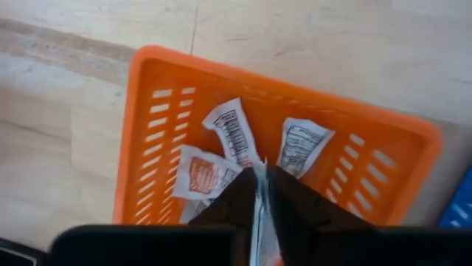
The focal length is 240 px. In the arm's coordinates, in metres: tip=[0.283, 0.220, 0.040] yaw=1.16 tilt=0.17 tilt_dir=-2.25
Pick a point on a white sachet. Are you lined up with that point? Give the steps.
White sachet: pixel (305, 137)
Where the gripper would land: (265, 144)
Offset right in the picture ≈ 0.024 m
Offset up in the picture ≈ 0.008 m
Picture right, in the arm's axes = (cos(yaw), sin(yaw)) = (cos(1.16), sin(1.16)) = (0.399, 0.917)
Picture up, in the arm's axes = (-sin(yaw), cos(yaw)) = (-0.917, 0.399)
Move = offset right × picture right + offset up × picture up = 0.024 × (0.399, 0.917) + 0.008 × (-0.917, 0.399) = (0.002, 0.025) m
Goal = tip + move = (0.283, 0.220) + (0.002, 0.025) = (0.285, 0.245) m
Length of the move = √(0.002² + 0.025²) = 0.025 m
Lined up (within 0.02 m)? 0.025 ≥ 0.02, so no
